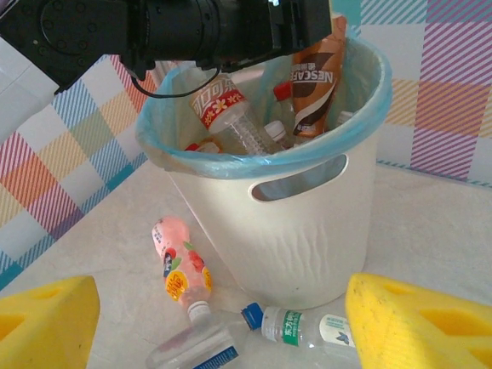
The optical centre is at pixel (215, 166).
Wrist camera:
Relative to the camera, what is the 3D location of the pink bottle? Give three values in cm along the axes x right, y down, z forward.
(-4.2, 15.8, 48.5)
